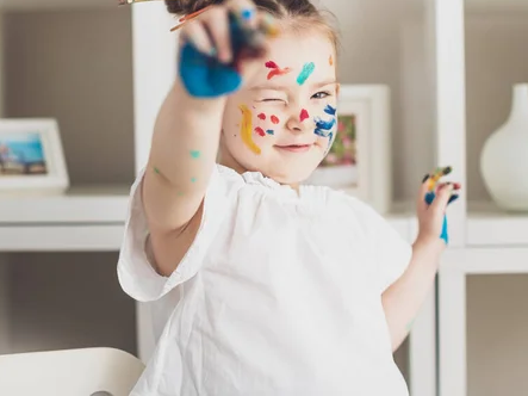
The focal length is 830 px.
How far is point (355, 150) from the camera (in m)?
1.456
